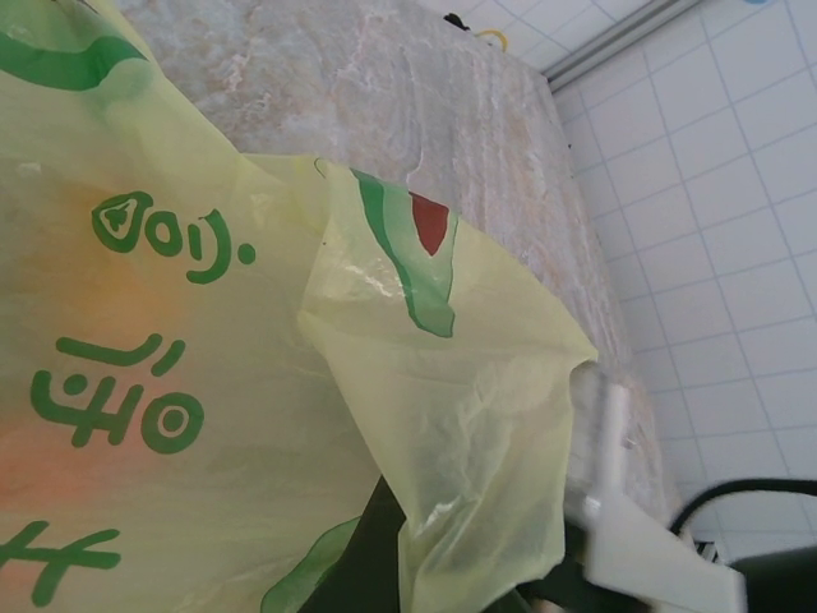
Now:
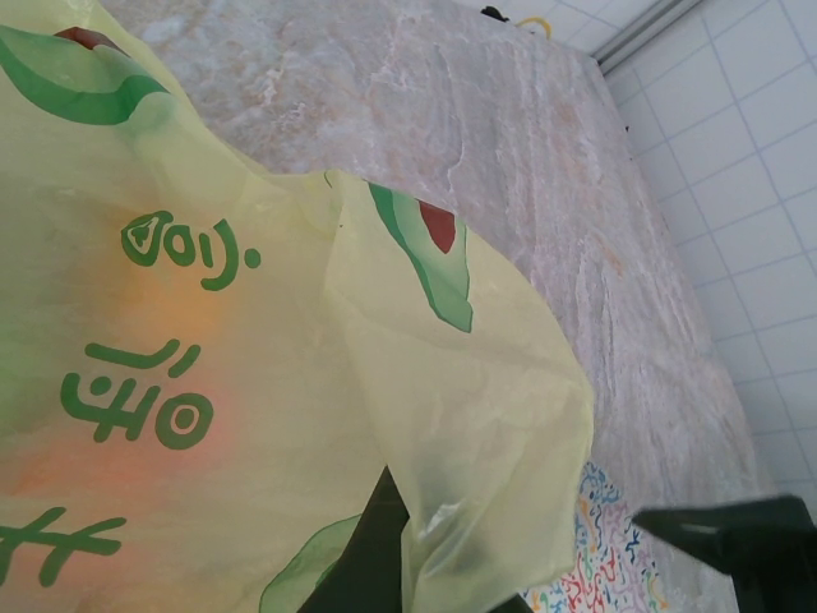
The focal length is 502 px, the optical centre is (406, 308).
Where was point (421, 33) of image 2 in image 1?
[388, 33]
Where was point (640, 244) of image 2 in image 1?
[576, 259]
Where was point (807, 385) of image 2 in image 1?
[708, 396]
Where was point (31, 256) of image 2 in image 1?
out of view
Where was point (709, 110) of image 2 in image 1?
[643, 138]
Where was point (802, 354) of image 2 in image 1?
[706, 369]
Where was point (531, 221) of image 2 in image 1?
[481, 231]
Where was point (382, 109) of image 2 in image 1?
[346, 107]
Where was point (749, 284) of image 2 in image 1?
[667, 302]
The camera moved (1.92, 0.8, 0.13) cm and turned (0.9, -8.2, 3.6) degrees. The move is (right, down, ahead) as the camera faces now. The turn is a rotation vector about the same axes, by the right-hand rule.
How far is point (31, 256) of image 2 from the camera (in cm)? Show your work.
Match in image 1: out of view, so can't triangulate
Estimated depth ≈ 20.2 cm
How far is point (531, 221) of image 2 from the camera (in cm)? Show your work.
Match in image 1: (481, 231)
Lens distortion: small
Corrected for the turn = (481, 231) rotated by (-0.9, 8.2, -3.6) degrees = (551, 230)
Shift in x = 551 − 531 = 20 px
Pixels from centre = 551 − 406 = 145 px
Depth = (focal length × move right − pixels from centre × move ahead) / shift = (502 × 1.92 − 145 × 0.13) / 20 = (963.84 − 18.85) / 20 = 944.99 / 20 = 47.2 cm
